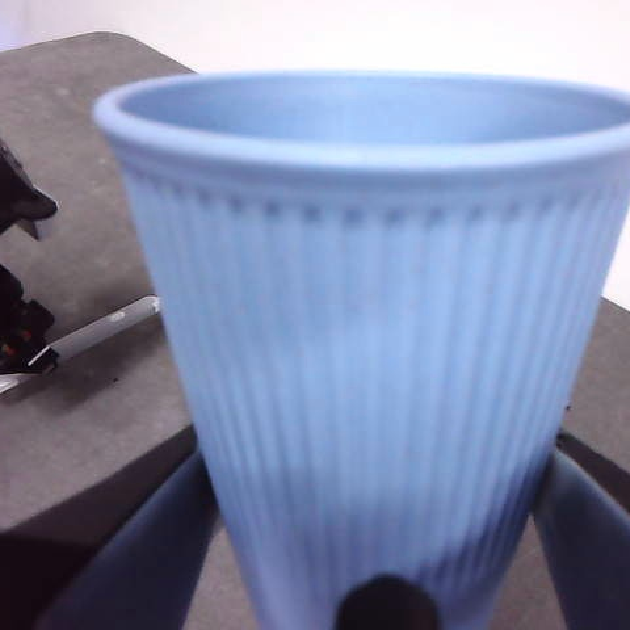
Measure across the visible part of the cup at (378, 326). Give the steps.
Actual size ≈ 9.1 cm
Opposite edges: (378, 72), (378, 575)
Size in the image = 575 - 72 = 503 px
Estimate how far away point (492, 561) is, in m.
0.102
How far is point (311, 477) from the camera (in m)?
0.082
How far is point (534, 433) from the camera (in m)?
0.089
